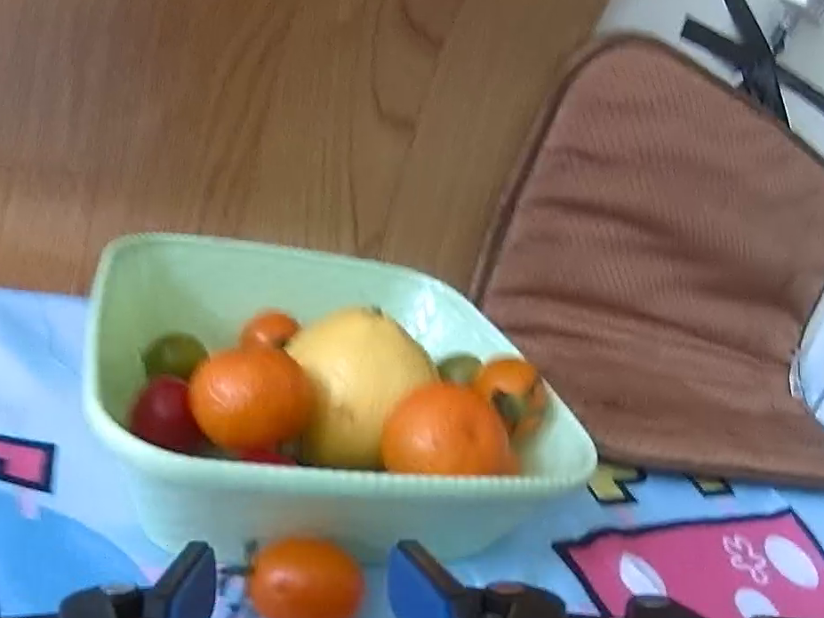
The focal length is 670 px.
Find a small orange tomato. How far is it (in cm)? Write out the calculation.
Pixel: (308, 586)
Endpoints: (245, 587), (365, 587)
Span in the image = 365 − 245 = 120 px
Actual span ≈ 3.5 cm
Distance = focal length × actual span ÷ span in the image = 670 × 3.5 ÷ 120 = 19.5 cm
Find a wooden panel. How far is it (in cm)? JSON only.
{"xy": [119, 15], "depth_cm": 28.8}
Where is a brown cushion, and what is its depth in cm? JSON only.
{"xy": [670, 273], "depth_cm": 43.4}
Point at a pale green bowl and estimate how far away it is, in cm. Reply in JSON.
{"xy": [368, 513], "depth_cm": 18.6}
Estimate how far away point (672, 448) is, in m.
0.332
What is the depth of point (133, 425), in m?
0.220
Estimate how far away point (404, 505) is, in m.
0.185
